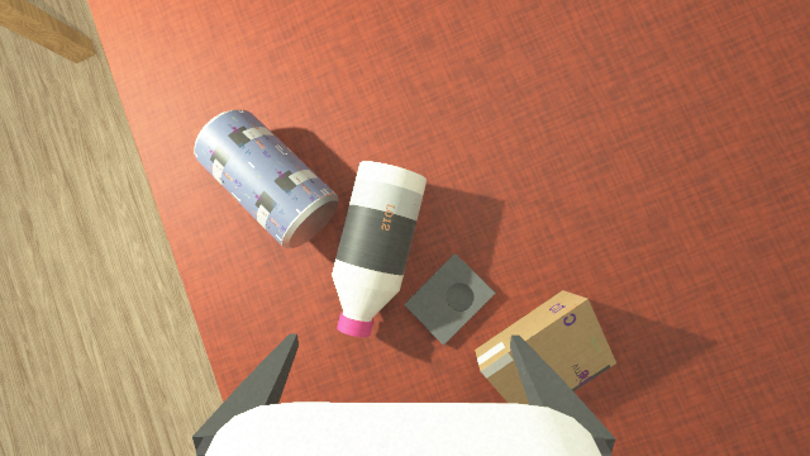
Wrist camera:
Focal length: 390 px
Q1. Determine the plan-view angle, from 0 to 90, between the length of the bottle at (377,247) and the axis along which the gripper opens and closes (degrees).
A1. About 76 deg

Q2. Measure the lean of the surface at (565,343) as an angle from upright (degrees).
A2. About 50 deg

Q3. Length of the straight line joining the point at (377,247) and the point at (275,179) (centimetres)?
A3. About 10 centimetres

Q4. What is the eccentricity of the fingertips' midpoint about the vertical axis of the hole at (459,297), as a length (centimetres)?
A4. About 3 centimetres

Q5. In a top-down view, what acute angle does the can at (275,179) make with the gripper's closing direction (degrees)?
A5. About 43 deg

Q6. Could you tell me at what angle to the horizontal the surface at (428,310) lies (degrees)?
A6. About 0 deg

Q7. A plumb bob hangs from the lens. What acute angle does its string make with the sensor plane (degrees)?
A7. About 82 deg

